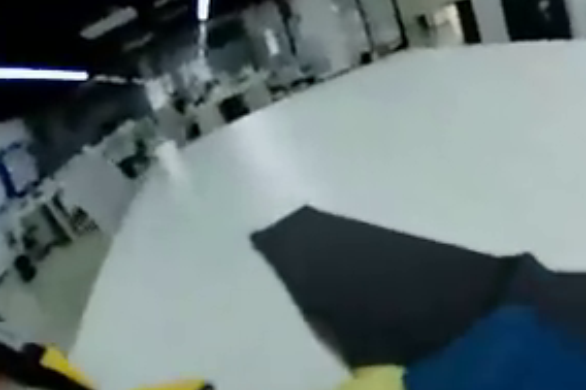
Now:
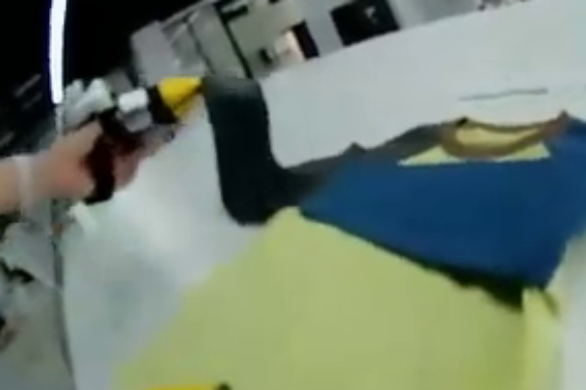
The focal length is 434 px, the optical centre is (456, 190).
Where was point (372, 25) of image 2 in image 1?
[544, 22]
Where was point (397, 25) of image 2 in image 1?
[570, 32]
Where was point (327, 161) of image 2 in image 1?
[478, 271]
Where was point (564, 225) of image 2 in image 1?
out of view
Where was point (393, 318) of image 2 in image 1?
out of view
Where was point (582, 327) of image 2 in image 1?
out of view
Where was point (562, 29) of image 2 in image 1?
out of view
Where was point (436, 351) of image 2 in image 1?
out of view
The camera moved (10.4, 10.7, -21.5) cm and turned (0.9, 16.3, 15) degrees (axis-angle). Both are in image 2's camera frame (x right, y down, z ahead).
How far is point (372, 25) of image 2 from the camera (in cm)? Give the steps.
Match in image 1: (544, 22)
Lens distortion: too large to triangulate
Depth by eye: about 267.2 cm
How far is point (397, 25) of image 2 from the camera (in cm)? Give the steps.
Match in image 1: (570, 32)
Lens distortion: too large to triangulate
Depth by eye: about 278.7 cm
